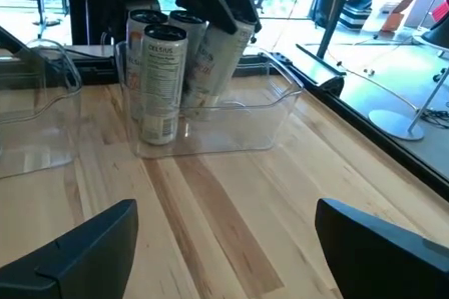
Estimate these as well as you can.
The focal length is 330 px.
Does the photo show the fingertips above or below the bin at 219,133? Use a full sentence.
The fingertips appear below the bin at 219,133 in the photo.
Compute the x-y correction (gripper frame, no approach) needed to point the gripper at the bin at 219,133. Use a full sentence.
Aligning the claw with the bin at 219,133 in the gripper frame takes 0.8in right and 3.3in down.
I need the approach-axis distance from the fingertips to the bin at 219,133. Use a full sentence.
The remaining forward travel before the fingers are even with the bin at 219,133 is 14.7in.
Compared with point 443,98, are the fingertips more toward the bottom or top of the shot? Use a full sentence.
The fingertips are closer to the bottom edge than point 443,98.
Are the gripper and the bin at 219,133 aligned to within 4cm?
no
